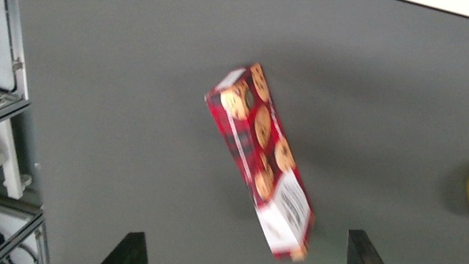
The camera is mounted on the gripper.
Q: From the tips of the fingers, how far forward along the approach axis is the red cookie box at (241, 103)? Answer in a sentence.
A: The fingertips would come level with the red cookie box at (241, 103) after a forward move of 202 mm.
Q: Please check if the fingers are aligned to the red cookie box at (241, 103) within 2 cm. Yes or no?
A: no
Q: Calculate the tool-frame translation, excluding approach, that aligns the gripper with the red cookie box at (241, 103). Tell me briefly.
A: You'd move 16 mm left and 39 mm up.
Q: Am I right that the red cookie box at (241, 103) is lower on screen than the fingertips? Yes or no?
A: No.
